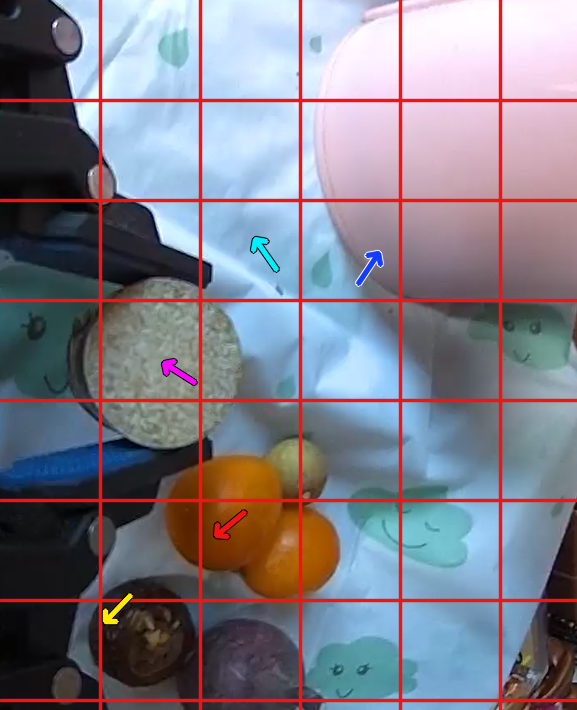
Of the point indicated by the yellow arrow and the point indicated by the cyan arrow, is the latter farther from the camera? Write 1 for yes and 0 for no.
1

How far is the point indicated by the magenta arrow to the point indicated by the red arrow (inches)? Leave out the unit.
2.7

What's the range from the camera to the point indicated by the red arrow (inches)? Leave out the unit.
5.6

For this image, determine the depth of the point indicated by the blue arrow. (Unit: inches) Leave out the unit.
7.7

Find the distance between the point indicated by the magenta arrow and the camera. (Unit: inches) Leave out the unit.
3.9

